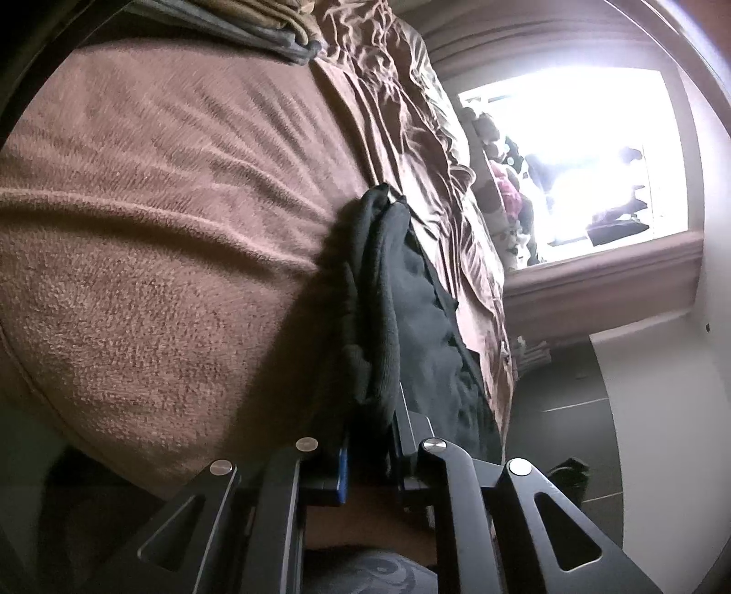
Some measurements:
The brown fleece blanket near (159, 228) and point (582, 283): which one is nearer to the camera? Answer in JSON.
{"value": "brown fleece blanket near (159, 228)"}
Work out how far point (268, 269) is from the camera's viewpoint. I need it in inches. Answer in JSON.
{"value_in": 5.5}
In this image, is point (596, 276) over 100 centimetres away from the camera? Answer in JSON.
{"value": true}
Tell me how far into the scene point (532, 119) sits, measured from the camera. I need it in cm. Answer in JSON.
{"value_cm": 150.3}
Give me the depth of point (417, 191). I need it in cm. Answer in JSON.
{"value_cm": 51.7}
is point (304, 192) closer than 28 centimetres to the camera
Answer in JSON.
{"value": true}
